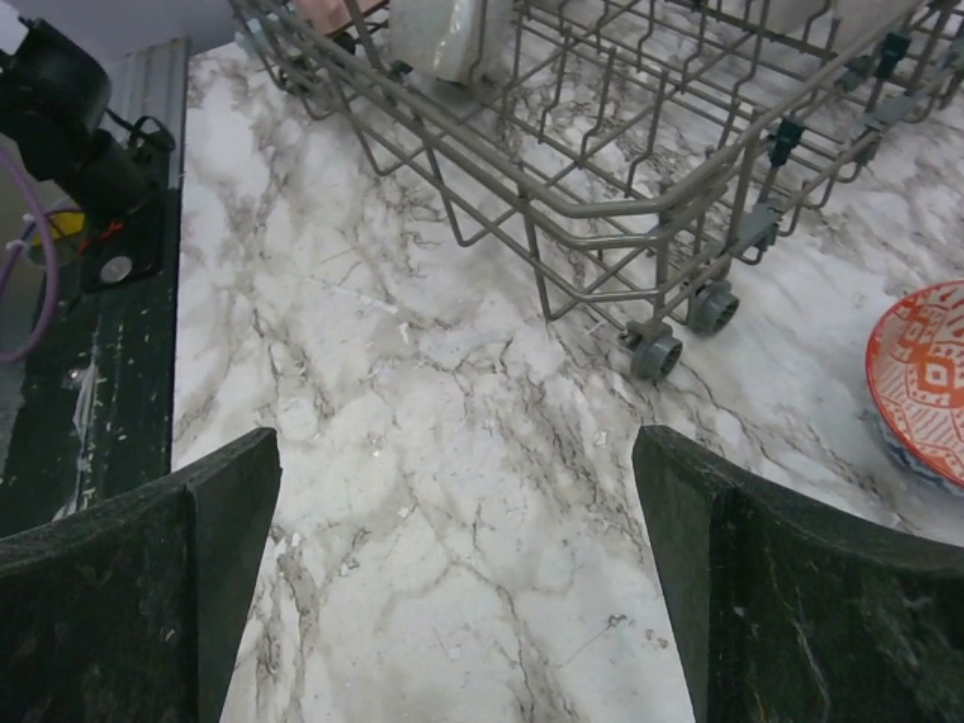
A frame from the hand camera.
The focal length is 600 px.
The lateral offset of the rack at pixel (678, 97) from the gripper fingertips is 17.4 cm right.
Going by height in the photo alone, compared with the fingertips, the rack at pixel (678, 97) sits higher.
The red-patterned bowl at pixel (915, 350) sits 28.9 cm from the gripper's fingertips.
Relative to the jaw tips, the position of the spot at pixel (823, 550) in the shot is lower.
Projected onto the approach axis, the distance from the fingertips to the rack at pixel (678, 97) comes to 39.8 cm.
